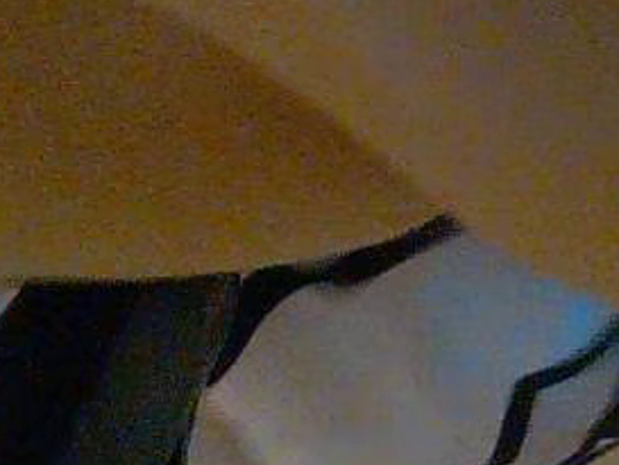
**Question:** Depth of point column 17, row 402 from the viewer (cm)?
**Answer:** about 6.9 centimeters

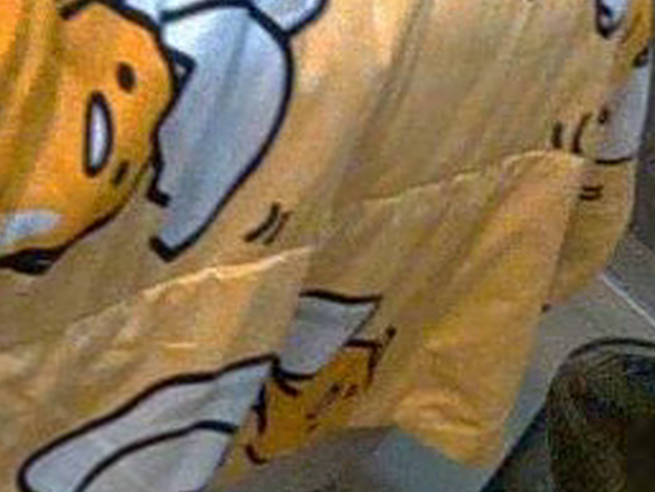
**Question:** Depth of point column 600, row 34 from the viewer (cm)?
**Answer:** about 68.6 centimeters

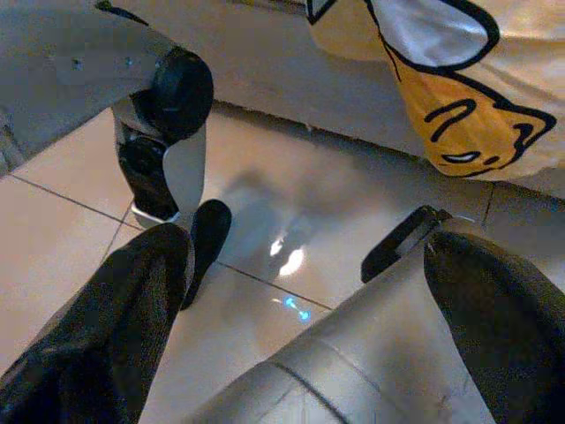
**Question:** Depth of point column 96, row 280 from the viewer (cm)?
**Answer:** about 7.0 centimeters

